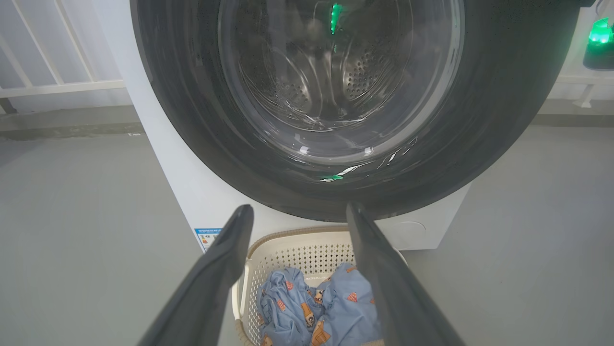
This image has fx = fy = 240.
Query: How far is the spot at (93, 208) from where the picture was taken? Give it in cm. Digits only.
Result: 75.2
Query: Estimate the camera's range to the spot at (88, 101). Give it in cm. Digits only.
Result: 113.8
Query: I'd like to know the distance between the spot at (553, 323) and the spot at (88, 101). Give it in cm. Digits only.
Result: 184.4
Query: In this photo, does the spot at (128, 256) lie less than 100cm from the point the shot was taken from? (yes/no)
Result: Yes.
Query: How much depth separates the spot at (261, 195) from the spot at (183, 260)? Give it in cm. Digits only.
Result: 17.9
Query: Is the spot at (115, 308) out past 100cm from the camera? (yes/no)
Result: No.
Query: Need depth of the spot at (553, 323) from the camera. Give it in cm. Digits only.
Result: 45.2
